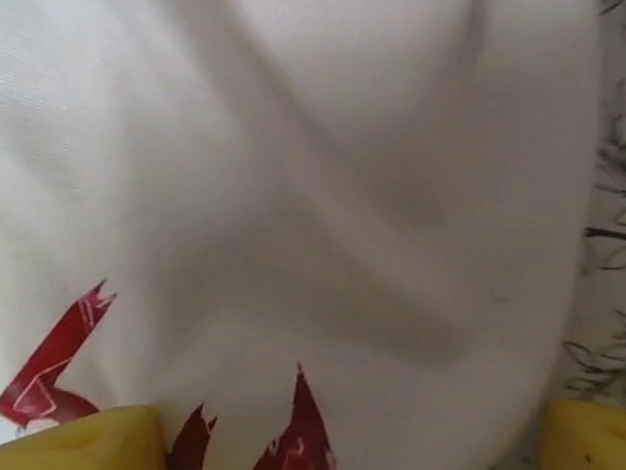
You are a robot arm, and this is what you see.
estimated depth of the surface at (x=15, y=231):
10 cm.
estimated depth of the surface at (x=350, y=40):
9 cm.
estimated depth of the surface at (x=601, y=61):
9 cm.
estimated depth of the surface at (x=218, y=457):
9 cm.
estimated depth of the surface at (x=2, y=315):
10 cm.
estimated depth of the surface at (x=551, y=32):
9 cm.
